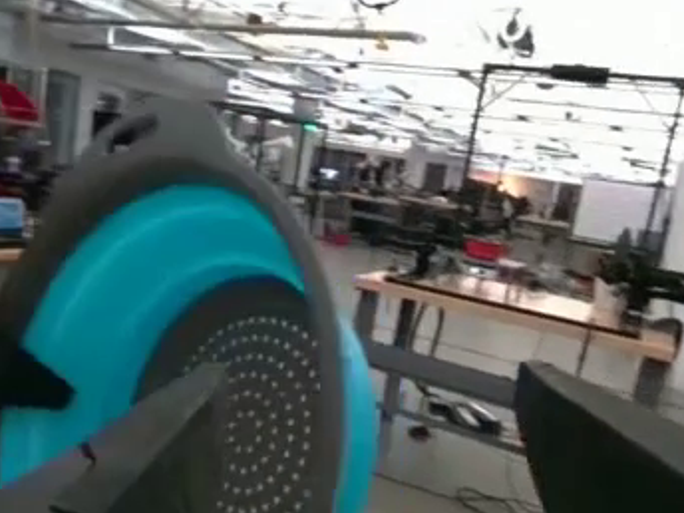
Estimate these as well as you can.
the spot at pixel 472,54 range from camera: 4.54 m
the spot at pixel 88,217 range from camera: 0.29 m
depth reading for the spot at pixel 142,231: 0.28 m
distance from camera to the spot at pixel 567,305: 2.75 m
